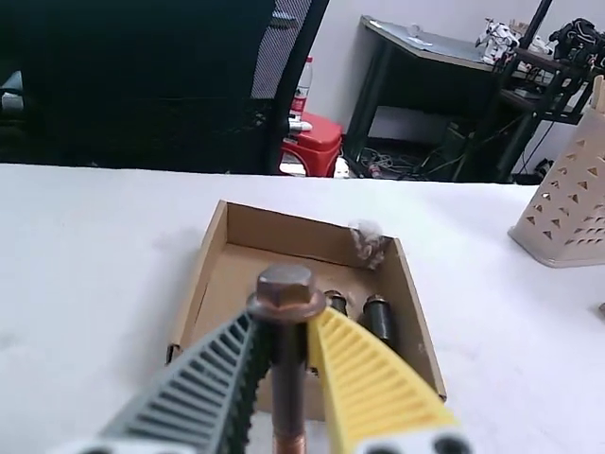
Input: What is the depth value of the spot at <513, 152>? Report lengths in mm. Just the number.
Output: 1843
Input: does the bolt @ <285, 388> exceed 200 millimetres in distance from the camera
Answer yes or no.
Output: No
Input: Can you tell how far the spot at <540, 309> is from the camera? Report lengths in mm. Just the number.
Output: 464
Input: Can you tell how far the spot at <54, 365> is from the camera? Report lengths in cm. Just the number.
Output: 24.7
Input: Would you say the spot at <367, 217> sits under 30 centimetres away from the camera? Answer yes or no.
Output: No
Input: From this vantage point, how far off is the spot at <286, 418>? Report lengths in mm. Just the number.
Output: 123
